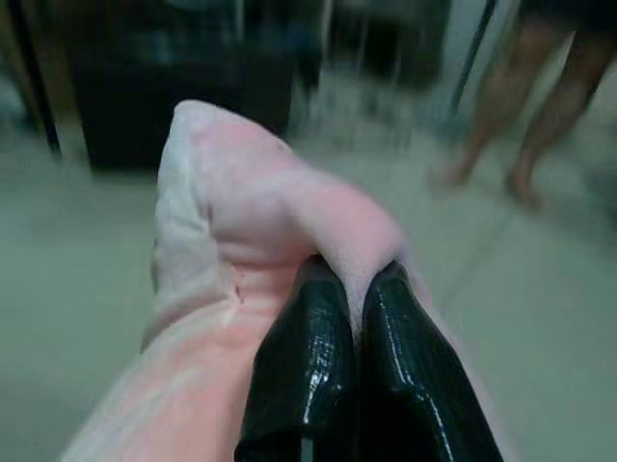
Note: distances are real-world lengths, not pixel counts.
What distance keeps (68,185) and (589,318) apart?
1.230 m

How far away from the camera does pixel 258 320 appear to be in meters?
0.118

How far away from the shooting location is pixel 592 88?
1065 mm

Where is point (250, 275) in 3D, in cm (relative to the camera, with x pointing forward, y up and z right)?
(13.2, -1.4, -2.1)

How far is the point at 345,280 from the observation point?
0.076m

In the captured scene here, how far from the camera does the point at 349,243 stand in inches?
3.20

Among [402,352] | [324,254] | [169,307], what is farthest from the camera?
[169,307]

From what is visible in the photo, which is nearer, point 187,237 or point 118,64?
point 187,237

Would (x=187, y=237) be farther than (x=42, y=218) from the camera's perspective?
No

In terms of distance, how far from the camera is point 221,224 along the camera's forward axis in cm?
15.0

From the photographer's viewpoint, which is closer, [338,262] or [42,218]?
[338,262]

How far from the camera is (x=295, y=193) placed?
0.119m

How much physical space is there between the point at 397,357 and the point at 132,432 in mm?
71

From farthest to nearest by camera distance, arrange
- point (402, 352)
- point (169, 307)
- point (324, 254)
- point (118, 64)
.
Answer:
point (118, 64)
point (169, 307)
point (324, 254)
point (402, 352)

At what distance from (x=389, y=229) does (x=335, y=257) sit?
15mm

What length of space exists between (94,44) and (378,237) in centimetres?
104.0

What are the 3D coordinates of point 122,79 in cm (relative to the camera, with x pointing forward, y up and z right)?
(85.3, 33.6, -41.2)

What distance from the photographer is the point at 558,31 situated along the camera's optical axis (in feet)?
3.195

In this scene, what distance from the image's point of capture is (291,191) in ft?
0.403

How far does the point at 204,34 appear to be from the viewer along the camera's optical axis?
1.014 m

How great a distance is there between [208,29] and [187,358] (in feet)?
3.542

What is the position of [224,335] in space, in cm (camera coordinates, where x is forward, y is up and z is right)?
(11.6, -3.0, -2.6)

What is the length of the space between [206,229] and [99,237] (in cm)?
78.0
